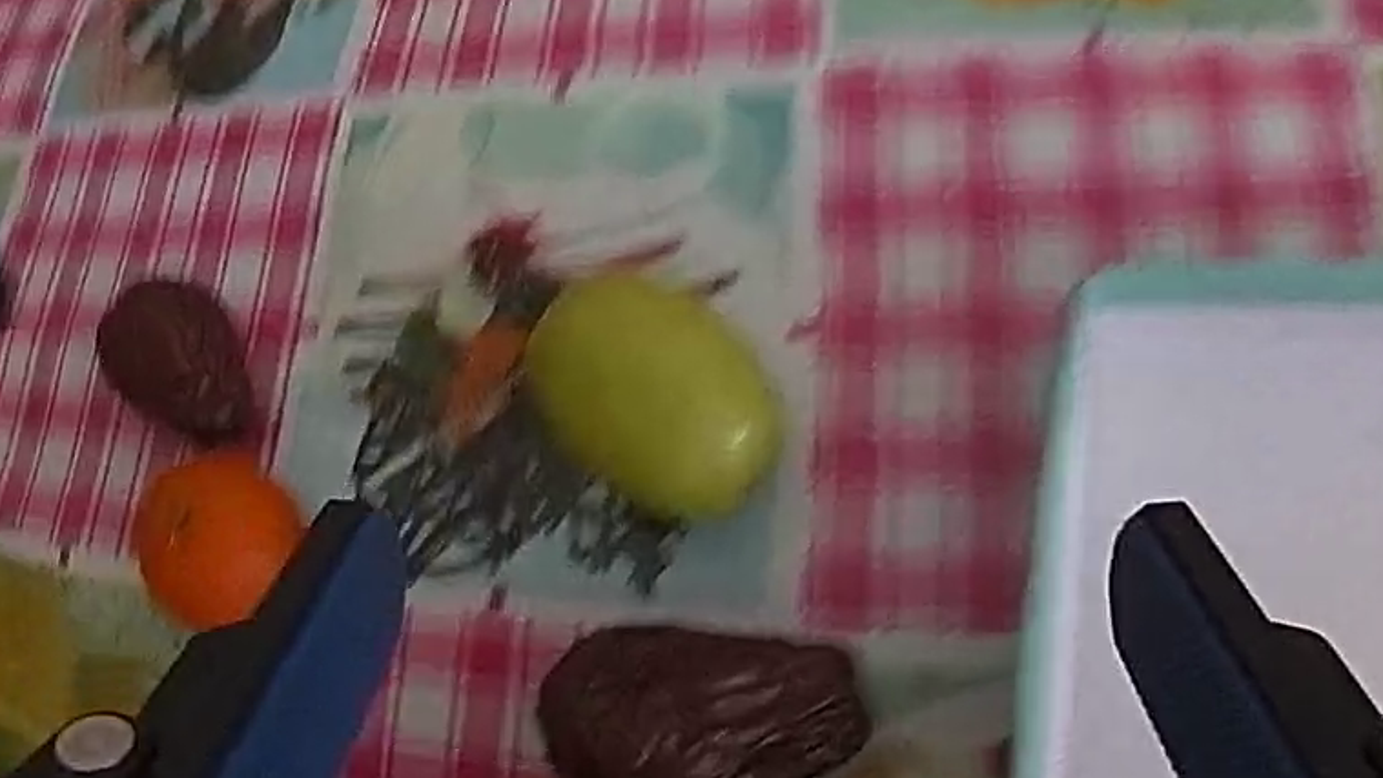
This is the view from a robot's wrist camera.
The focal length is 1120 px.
How much is the width of the green fruit near (636,372)? Give it in meters. Number only. 0.048
How far is the dark brown fruit near (665,726) from me, looking through this camera? Give it in meters. Number only. 0.164
